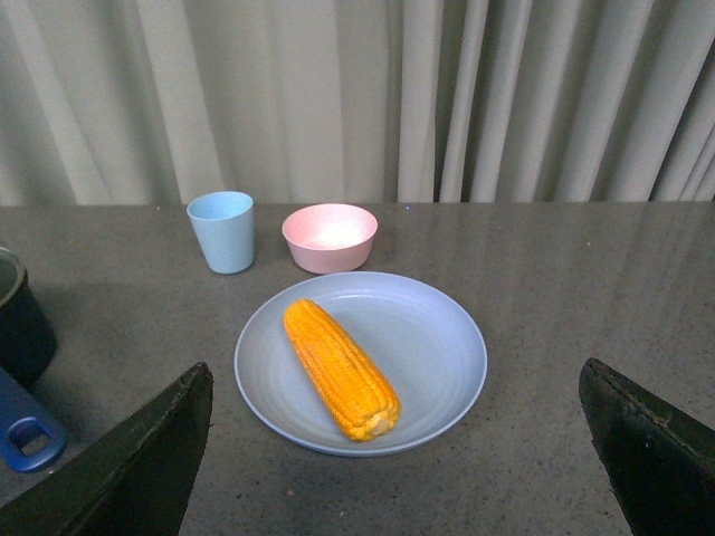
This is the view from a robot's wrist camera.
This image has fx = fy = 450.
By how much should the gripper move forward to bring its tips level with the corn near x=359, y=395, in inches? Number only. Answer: 6.6
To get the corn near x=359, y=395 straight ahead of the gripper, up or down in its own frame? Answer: down
